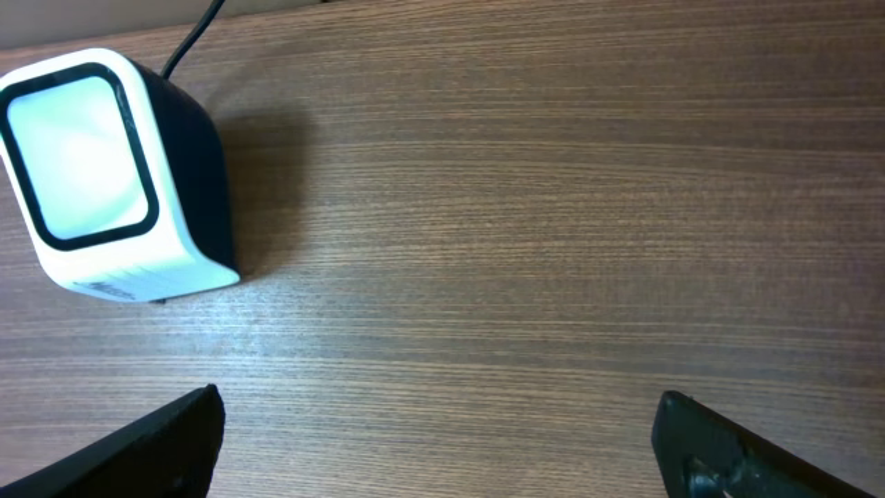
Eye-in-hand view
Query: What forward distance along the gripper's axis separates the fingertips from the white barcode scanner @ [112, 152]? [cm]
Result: Roughly 14.7 centimeters.
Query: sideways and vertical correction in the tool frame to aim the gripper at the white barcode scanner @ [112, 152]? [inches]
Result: The gripper should go 6.4 inches to the left and 0.9 inches up.
